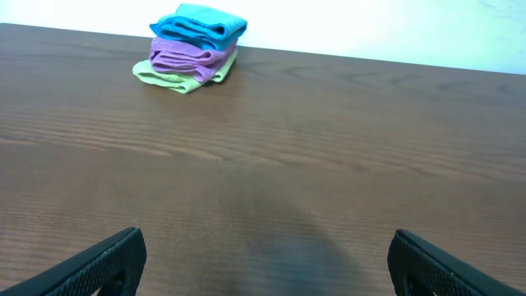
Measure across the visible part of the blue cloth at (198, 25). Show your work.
Real span ≈ 12.2 cm
Edge pixels: (162, 16), (238, 36)
Span in the image = √((238 − 162)² + (36 − 16)²) = 79 px
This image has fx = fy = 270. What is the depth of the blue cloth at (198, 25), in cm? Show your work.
Distance from the camera = focal length × real span / span in the image = 270 × 12.2 / 79 = 41.7 cm
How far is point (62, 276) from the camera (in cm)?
6.0
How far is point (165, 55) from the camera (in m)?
0.405
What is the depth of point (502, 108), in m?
0.493
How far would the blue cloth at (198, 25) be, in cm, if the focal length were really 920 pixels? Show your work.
Distance from the camera = focal length × real span / span in the image = 920 × 12.2 / 79 = 142.1 cm
